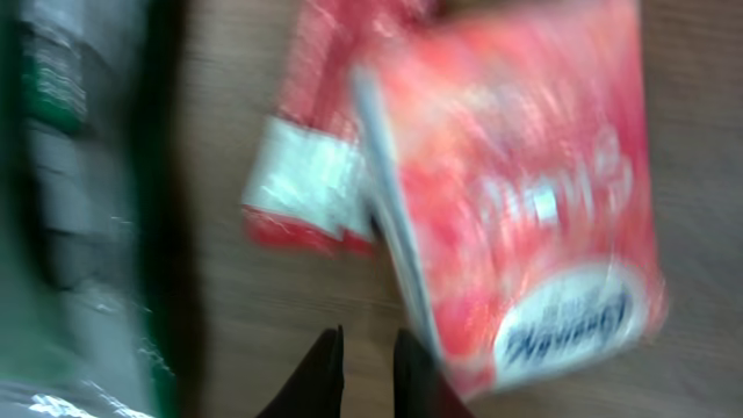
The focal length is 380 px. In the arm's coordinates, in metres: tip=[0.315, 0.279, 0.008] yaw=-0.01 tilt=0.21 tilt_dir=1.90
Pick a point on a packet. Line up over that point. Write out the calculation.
Packet: pixel (499, 99)
Where the gripper would land: (372, 308)
Error right in the picture ~ 0.025 m
Error up in the picture ~ 0.059 m
Picture right, in the arm's axes = (cos(yaw), sin(yaw)) = (cos(-0.01), sin(-0.01)) = (1.000, -0.010)
Picture up, in the arm's axes = (-sin(yaw), cos(yaw)) = (0.010, 1.000)
Move = error right * picture right + error up * picture up = 0.025 * (1.000, -0.010) + 0.059 * (0.010, 1.000) = (0.026, 0.059) m
Goal = tip + move = (0.315, 0.279) + (0.026, 0.059) = (0.341, 0.338) m
Distance to move = sqrt(0.026**2 + 0.059**2) = 0.064 m
Lined up already (within 0.02 m)? 0.064 >= 0.02, so no
